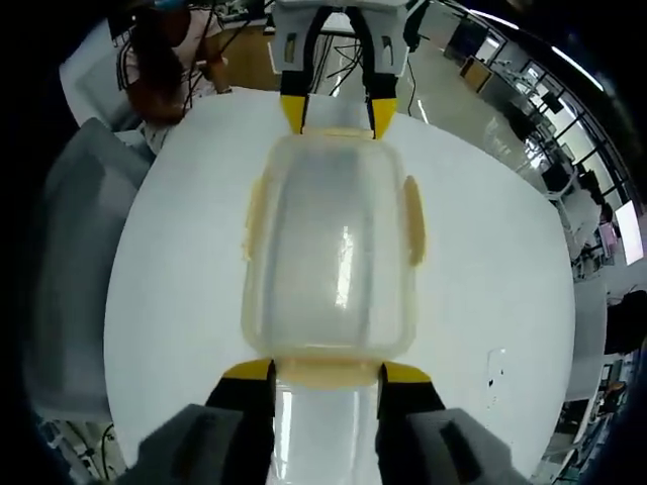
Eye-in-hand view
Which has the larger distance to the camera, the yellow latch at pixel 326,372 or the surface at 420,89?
the surface at 420,89
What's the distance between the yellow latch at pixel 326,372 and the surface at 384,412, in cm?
around 5.1 centimeters
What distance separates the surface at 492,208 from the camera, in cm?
around 31.6 centimeters
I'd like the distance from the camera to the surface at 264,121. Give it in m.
around 0.290 meters
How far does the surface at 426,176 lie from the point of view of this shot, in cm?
around 30.1 centimeters
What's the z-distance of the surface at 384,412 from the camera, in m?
around 0.065 meters
